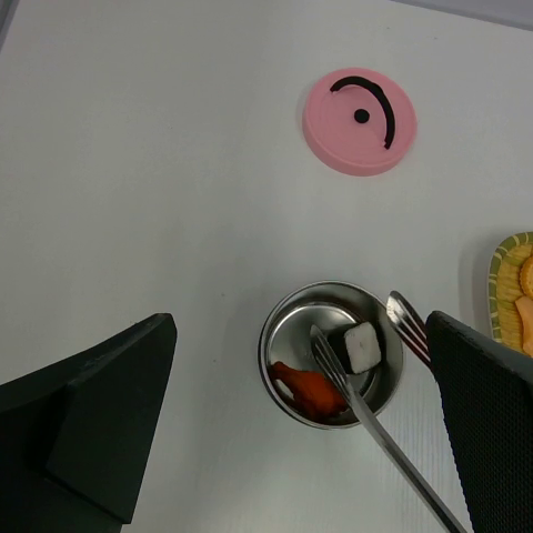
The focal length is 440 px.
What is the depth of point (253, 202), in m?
0.437
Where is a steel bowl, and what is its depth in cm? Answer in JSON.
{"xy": [327, 304], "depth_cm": 40.4}
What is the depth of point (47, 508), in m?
0.078
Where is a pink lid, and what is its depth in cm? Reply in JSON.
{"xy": [359, 116], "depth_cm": 45.9}
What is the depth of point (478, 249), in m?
0.457
